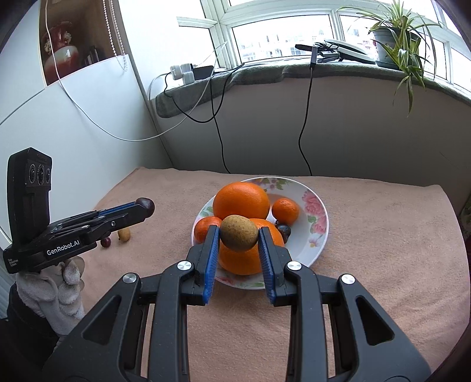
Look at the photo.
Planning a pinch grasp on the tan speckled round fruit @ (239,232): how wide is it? 2.5 cm
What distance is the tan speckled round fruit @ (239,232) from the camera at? 11.0 cm
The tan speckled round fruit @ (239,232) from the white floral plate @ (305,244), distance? 12.3 cm
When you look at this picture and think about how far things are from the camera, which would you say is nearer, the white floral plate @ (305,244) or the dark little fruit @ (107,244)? the white floral plate
